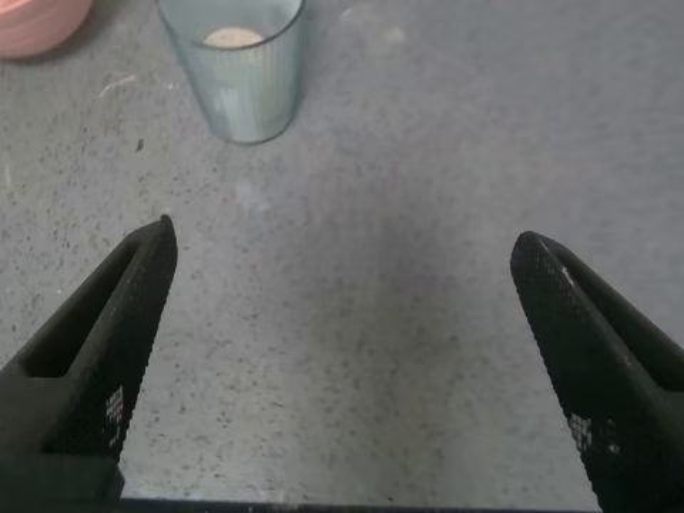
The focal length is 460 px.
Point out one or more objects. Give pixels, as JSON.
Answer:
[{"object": "little whitish-tan powder", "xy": [231, 37]}]

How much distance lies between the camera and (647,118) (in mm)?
385

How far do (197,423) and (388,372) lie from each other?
12.6cm

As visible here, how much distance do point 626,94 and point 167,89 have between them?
367mm

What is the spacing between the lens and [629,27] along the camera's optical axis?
0.412 m

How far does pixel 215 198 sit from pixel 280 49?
118 mm

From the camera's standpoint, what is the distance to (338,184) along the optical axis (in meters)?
0.343

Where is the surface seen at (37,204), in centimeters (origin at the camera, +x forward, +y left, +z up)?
(31.7, 22.1, 3.8)

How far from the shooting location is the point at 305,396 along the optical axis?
0.295 metres

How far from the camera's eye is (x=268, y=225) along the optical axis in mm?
328

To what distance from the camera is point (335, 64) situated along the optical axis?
0.376 m

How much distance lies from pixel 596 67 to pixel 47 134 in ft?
1.448

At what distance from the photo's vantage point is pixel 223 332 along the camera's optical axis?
30.2 centimetres

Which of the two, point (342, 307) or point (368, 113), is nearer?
point (342, 307)

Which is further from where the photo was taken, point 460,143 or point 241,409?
point 460,143

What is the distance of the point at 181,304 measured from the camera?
305mm

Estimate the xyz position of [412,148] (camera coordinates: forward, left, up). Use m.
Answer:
(0.358, -0.053, 0.082)

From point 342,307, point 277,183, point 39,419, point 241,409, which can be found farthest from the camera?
point 277,183
